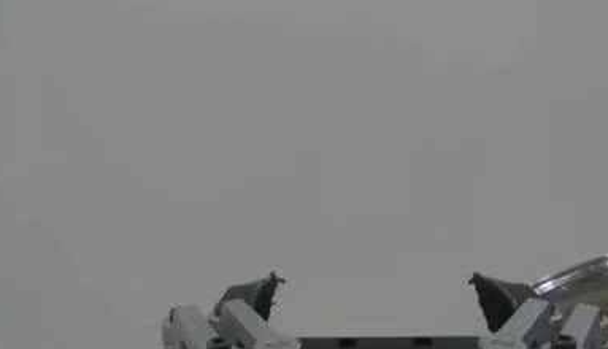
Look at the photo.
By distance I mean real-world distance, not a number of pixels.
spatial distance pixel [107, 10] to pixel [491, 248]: 24.4 inches
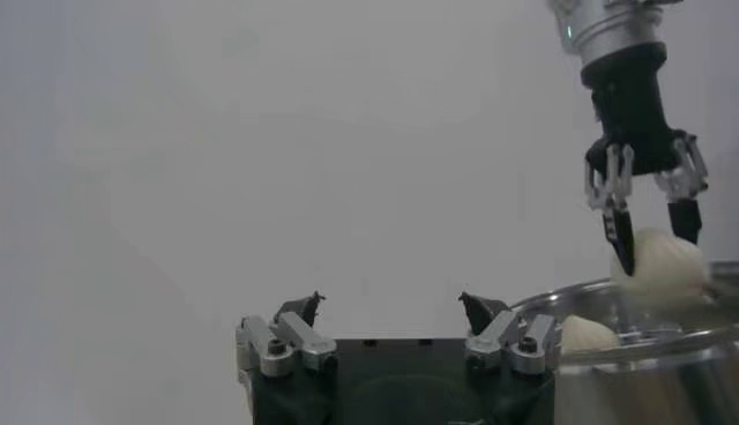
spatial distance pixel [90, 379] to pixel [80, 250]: 8.9 inches
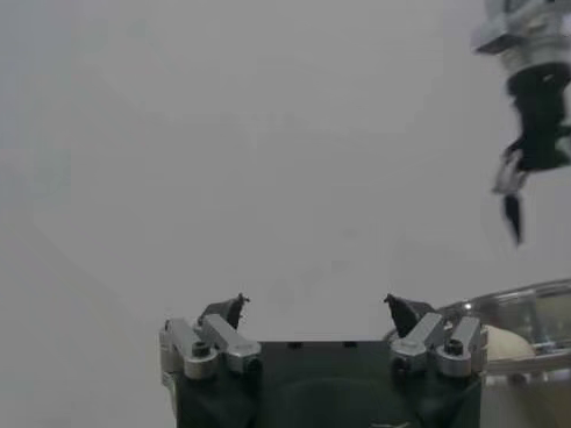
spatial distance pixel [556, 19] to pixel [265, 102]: 18.7 inches
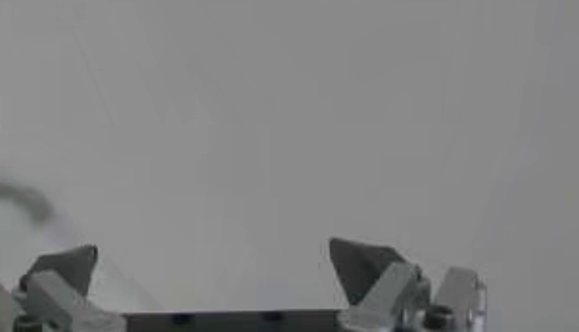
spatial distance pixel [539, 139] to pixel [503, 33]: 2.5 inches
